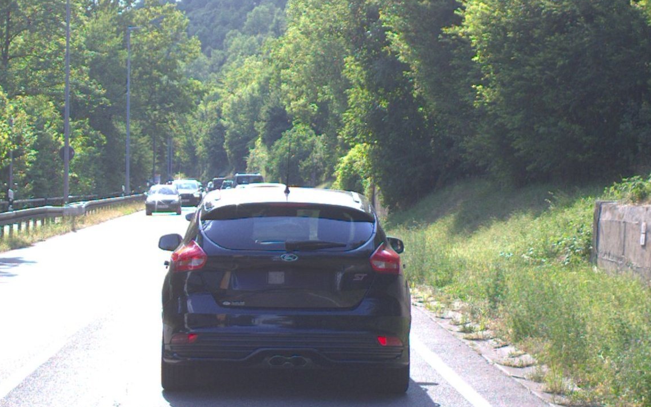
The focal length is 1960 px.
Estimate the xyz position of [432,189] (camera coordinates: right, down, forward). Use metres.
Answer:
(3.11, -0.41, 57.08)

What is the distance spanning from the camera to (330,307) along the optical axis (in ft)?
43.5

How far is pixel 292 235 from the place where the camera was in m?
13.2

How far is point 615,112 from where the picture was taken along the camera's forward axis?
3863cm

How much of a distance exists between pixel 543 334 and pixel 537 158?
26850 mm

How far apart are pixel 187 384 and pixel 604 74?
954 inches

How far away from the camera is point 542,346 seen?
17.7m

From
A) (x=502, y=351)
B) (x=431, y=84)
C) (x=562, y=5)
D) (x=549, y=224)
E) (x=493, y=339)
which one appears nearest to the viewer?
(x=502, y=351)

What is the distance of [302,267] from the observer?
1317 cm

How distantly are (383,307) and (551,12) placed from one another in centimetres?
2622

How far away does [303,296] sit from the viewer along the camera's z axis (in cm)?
1317

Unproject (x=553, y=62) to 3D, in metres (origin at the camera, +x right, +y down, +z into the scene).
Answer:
(4.48, -2.74, 38.56)

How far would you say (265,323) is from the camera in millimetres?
13033

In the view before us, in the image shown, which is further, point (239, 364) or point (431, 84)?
point (431, 84)

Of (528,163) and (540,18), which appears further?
(528,163)

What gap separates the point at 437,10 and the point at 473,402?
34.4m

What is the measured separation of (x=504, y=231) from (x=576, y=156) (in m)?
4.38

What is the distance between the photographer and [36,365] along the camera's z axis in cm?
1581

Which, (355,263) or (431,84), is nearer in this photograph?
(355,263)

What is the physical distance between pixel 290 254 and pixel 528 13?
1042 inches

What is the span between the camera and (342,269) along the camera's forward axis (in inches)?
518

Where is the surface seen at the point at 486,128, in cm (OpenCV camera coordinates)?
(397, -184, 4856)

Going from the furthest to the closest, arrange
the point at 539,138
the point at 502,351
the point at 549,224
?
the point at 539,138 > the point at 549,224 > the point at 502,351
